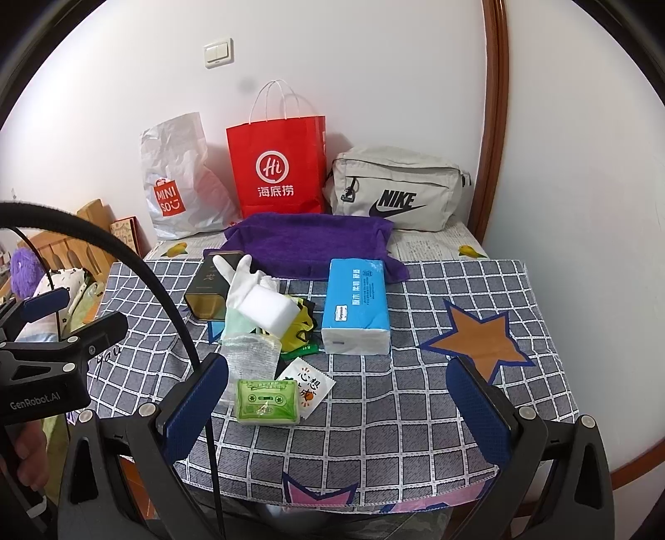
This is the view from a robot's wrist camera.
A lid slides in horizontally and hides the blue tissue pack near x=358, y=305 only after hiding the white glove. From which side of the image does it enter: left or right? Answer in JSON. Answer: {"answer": "left"}
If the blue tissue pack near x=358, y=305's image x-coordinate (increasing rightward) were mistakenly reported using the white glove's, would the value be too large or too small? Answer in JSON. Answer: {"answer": "too small"}
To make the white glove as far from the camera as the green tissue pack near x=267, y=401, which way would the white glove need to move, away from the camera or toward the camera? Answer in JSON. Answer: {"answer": "toward the camera"}
